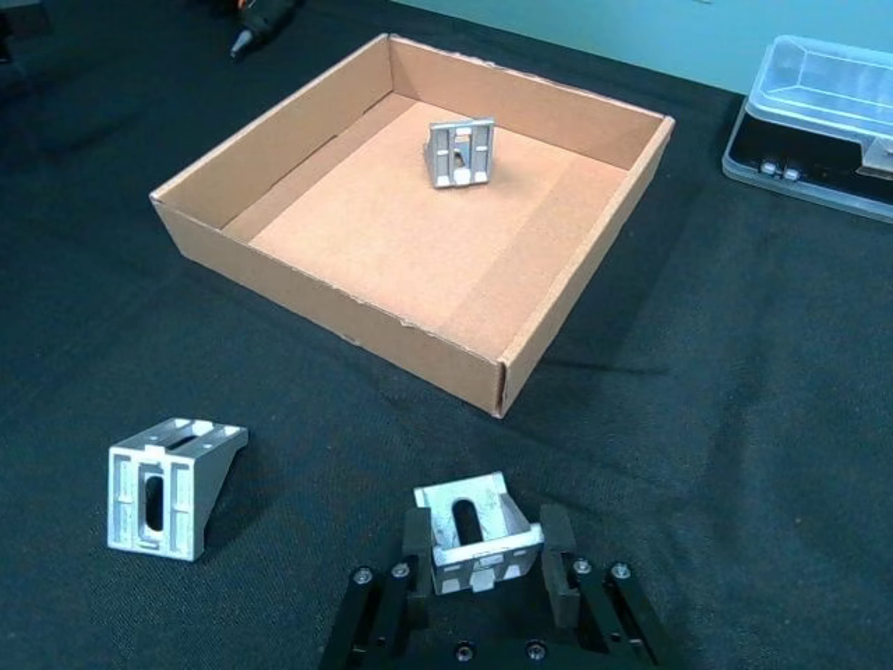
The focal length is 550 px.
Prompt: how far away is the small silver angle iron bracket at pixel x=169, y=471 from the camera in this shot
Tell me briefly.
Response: Roughly 0.195 metres.

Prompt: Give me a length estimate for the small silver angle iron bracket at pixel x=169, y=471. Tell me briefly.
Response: About 0.055 metres, I think.

